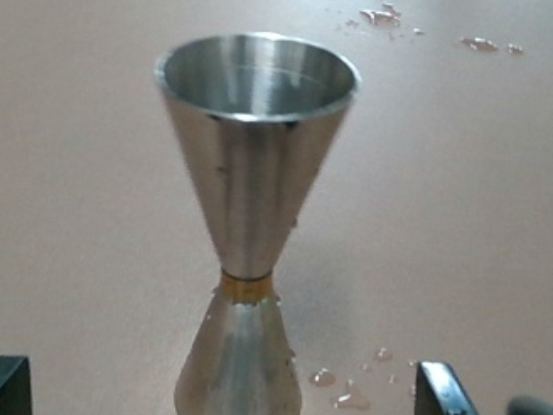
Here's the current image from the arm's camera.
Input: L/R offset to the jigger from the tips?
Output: From here, 0.7 cm right.
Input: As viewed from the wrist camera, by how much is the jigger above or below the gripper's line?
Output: Target offset 4.4 cm up.
